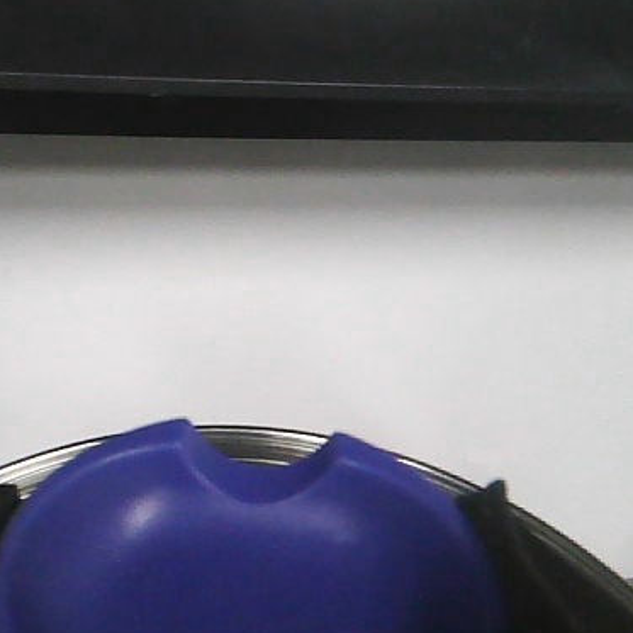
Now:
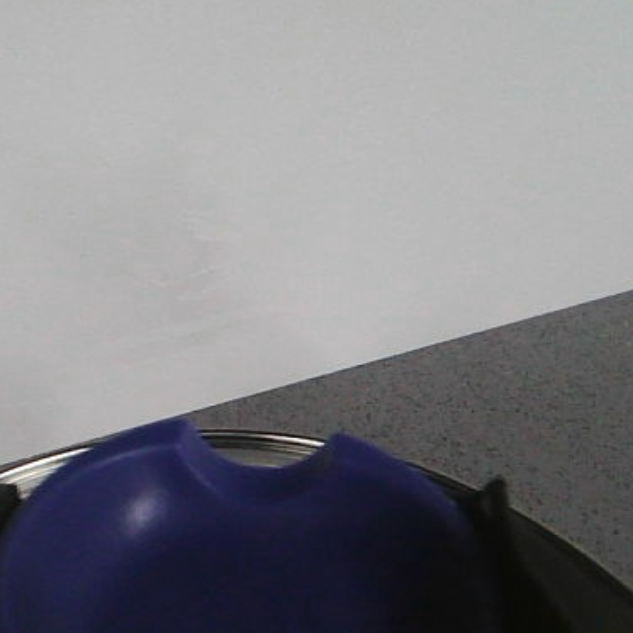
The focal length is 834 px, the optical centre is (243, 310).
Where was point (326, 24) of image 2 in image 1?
[594, 311]
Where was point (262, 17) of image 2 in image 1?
[545, 304]
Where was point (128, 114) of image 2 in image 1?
[434, 368]
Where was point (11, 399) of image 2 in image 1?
hidden
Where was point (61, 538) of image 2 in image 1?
on the gripper
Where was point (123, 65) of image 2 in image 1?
[436, 333]
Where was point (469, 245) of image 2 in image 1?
out of view
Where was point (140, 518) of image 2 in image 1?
moved
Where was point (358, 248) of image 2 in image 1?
[601, 486]
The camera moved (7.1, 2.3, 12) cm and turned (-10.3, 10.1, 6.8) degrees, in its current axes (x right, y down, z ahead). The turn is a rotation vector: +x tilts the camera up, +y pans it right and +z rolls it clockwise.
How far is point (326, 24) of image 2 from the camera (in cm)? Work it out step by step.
Match in image 1: (594, 311)
Lens distortion: small
With the camera's turn undone = (594, 311) rotated by (10.3, -10.1, -6.8) degrees = (425, 132)
Parallax in y = 132 - 24 = 108 px
Pixels from centre = 132 - 310 = -178 px
Depth = (focal length * move down - pixels from centre * move ahead) / parallax = (834 * 2.3 - (-178) * 12) / 108 = (1918.2 - (-2136)) / 108 = 4054.2 / 108 = 37.5 cm
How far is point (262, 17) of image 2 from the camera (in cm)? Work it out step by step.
Match in image 1: (545, 304)
Lens distortion: small
With the camera's turn undone = (545, 304) rotated by (10.3, -10.1, -6.8) degrees = (380, 129)
Parallax in x = 380 - 262 = 118 px
Pixels from centre = 380 - 243 = 137 px
Depth = (focal length * move right - pixels from centre * move ahead) / parallax = (834 * 7.1 - 137 * 12) / 118 = (5921.4 - 1644) / 118 = 4277.4 / 118 = 36.2 cm
